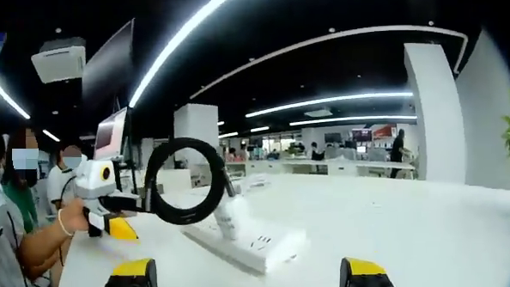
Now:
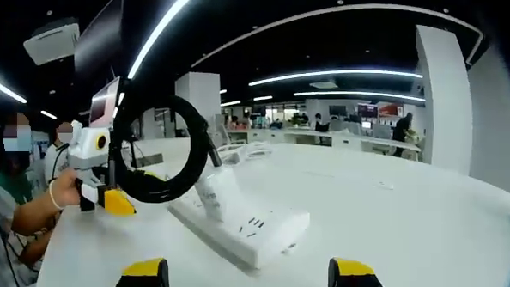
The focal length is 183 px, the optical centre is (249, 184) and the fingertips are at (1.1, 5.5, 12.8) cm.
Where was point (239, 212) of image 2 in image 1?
[249, 232]
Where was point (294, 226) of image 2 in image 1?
[294, 240]
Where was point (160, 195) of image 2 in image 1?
[185, 219]
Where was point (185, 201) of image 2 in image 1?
[200, 226]
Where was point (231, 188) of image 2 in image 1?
[243, 212]
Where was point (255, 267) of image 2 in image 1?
[263, 274]
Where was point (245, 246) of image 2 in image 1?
[256, 257]
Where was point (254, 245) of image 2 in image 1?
[263, 256]
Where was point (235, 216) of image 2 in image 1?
[247, 236]
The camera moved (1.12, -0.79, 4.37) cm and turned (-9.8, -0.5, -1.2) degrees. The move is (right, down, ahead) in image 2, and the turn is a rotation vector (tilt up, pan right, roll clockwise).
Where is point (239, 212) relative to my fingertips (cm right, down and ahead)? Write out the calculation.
Match in image 1: (249, 232)
Lens distortion: small
Corrected for the turn = (249, 232) rotated by (9.8, 0.5, 1.2) degrees = (250, 200)
Shift in y = 200 - 212 = -12 px
Pixels from centre = 200 - 184 = 16 px
Depth = (focal length * move down - pixels from centre * move ahead) / shift = (183 * (-0.79) - 16 * 4.37) / (-12) = (-144.57 - 69.92) / (-12) = -214.49 / (-12) = 17.9 cm
Right of the camera = (x - centre x) * depth / focal length = (239 - 249) * 17.9 / 183 = -1.0 cm
Down from the camera = (y - centre y) * depth / focal length = (212 - 184) * 17.9 / 183 = 2.7 cm
From the fingertips = (right, down, depth) - fingertips = (-1.0, 2.7, 17.9) - (1.1, 5.5, 12.8) = (-2.1, -2.8, 5.1) cm
Between the fingers? no
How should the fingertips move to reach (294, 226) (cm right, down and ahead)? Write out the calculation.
Match in image 1: (294, 240)
Lens distortion: too large to triangulate
Estimated depth ≈ 17.6 cm
Right of the camera ≈ 4.5 cm
Down from the camera ≈ 4.3 cm
From the fingertips = (right, down, depth) - fingertips = (4.5, 4.3, 17.6) - (1.1, 5.5, 12.8) = (3.4, -1.2, 4.8) cm
Between the fingers? no
